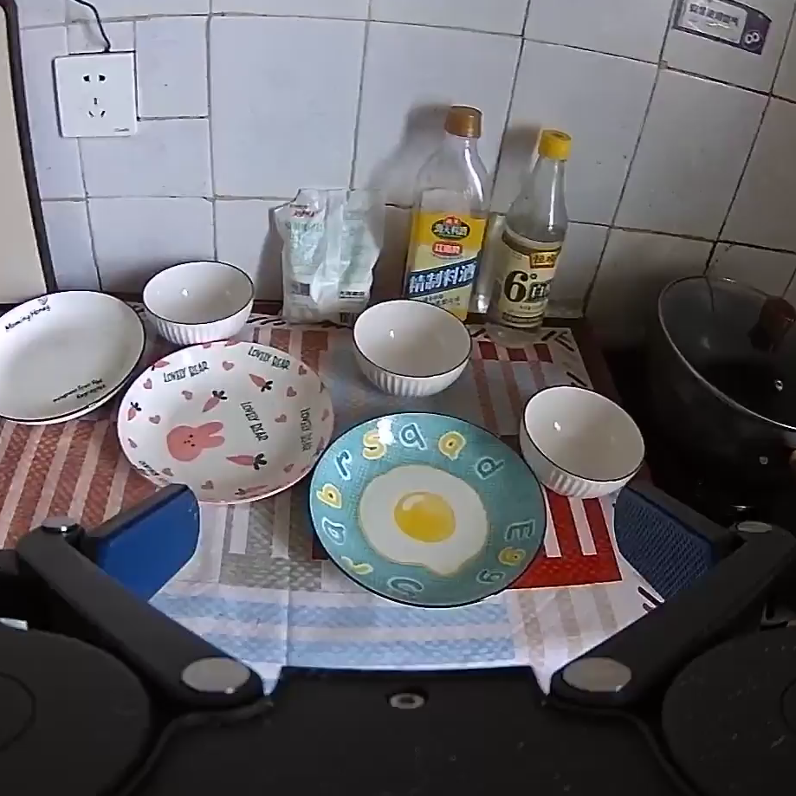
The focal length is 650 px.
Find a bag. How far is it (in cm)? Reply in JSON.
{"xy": [329, 255], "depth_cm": 68.4}
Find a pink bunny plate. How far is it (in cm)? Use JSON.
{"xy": [227, 420], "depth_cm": 59.4}
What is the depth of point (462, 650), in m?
0.449
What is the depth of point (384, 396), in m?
0.648
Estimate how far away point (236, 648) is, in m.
0.428
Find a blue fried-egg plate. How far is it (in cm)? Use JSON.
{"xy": [429, 508], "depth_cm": 54.0}
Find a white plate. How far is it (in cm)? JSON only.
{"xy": [56, 355], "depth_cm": 63.1}
